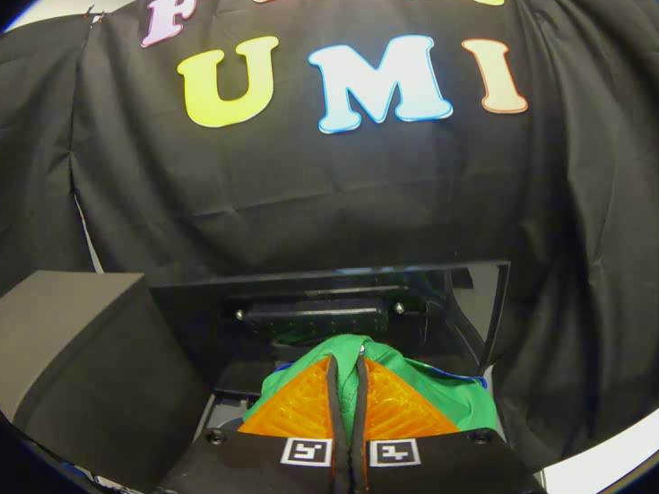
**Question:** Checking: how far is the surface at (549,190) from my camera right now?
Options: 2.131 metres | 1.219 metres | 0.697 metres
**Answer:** 0.697 metres

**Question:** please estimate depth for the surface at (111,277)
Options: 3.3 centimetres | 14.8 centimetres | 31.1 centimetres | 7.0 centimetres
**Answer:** 31.1 centimetres

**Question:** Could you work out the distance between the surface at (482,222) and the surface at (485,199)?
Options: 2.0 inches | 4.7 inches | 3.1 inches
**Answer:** 3.1 inches

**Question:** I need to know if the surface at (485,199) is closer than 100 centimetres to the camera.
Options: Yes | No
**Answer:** Yes

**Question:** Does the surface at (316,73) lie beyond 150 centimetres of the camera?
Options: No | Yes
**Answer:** No

